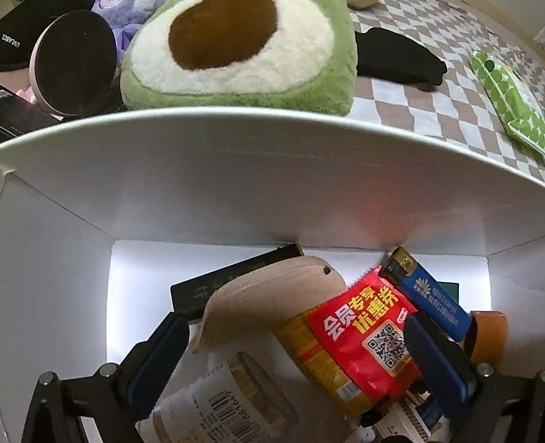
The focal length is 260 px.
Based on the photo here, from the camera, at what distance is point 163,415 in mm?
88

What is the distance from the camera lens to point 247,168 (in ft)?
0.23

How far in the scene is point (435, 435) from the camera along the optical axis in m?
0.11

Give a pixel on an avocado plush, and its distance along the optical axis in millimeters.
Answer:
(238, 37), 114 millimeters

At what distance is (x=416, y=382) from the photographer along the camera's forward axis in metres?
0.10

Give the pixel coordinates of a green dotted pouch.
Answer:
(511, 100)

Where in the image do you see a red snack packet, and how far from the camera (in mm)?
(364, 339), 116 mm

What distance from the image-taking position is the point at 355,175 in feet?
0.23

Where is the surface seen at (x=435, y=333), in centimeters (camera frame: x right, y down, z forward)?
(6.1, 4.2, 7.7)

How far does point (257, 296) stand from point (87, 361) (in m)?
0.11

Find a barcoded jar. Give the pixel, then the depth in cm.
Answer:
(221, 411), 8.6 cm

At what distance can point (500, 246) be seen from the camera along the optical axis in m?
0.14

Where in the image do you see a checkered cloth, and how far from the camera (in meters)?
(444, 100), 0.232 meters

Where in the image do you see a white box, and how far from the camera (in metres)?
(213, 184), 0.081 metres

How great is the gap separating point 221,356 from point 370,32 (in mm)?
348

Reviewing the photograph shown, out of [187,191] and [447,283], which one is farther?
[447,283]

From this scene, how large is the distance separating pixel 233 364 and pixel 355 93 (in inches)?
9.37

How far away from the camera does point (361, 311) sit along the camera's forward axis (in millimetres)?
129

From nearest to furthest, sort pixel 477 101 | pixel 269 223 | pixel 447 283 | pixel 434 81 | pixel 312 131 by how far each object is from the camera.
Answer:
pixel 312 131
pixel 269 223
pixel 447 283
pixel 434 81
pixel 477 101

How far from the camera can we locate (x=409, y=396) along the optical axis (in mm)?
104

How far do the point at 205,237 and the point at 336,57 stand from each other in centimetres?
12.7

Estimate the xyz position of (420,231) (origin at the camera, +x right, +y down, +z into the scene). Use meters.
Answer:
(0.076, 0.004, 0.118)

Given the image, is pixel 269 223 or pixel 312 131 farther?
pixel 269 223
